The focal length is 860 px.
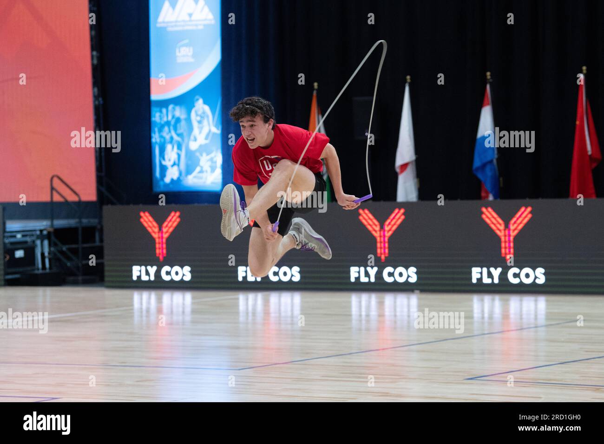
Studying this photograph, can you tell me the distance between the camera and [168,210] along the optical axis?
1086 centimetres

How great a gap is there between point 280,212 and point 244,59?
8332 millimetres

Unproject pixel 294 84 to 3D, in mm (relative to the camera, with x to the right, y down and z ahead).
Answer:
(-104, -1986, 12367)

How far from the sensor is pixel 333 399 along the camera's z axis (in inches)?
186

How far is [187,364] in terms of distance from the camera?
593 centimetres

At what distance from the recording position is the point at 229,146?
12266 millimetres

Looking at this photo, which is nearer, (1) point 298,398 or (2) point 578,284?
(1) point 298,398

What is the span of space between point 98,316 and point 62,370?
9.83 feet

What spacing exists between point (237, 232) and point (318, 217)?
610cm

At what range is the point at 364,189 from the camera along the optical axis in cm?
1215

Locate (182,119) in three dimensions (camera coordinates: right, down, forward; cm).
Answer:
(-178, -154, 1282)

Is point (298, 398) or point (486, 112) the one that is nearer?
point (298, 398)

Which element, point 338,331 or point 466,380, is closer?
point 466,380

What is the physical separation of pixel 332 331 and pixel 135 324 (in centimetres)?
194

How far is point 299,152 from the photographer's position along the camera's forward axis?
4.61 metres

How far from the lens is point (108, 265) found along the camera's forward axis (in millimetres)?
11320

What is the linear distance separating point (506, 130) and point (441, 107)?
97 cm

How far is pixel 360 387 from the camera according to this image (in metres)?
5.07

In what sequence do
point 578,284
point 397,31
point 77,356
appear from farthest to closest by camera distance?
point 397,31 → point 578,284 → point 77,356

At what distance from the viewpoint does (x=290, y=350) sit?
6438mm

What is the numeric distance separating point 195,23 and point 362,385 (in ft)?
28.6

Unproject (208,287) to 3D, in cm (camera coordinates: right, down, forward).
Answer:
(-118, 83, 1084)
